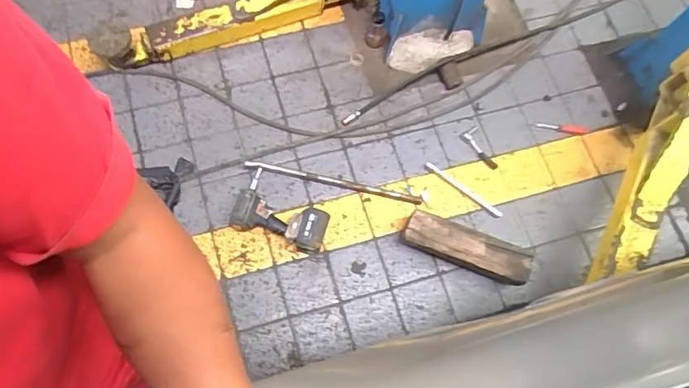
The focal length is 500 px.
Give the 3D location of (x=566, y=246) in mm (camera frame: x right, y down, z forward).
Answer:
(651, 157, 1526)

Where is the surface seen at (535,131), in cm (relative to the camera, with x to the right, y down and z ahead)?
(60.7, -19.9, 166.8)

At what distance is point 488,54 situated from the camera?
5.639ft

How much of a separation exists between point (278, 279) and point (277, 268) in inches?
1.39

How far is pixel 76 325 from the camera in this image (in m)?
0.396

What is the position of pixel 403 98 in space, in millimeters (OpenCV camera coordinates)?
(191, -315, 1690)

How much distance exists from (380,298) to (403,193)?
33.5cm

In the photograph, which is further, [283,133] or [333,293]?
[283,133]

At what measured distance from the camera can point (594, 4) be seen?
1.822 metres

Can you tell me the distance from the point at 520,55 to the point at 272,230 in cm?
101.9

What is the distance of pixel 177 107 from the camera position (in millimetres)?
1662

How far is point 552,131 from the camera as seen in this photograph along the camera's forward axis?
5.481 feet

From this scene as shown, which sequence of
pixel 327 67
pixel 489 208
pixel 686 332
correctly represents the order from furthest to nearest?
pixel 327 67
pixel 489 208
pixel 686 332

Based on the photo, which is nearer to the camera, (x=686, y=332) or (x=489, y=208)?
(x=686, y=332)

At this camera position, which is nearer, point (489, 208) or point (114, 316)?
point (114, 316)

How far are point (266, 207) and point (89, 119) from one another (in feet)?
3.913

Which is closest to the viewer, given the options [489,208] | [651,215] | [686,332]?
[686,332]

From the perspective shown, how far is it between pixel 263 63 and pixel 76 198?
4.984 feet

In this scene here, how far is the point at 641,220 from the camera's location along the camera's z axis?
1.343 m

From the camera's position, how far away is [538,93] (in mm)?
1702

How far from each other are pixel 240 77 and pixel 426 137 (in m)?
0.663

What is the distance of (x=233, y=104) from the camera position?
1657mm

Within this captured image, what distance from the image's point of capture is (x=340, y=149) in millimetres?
1615
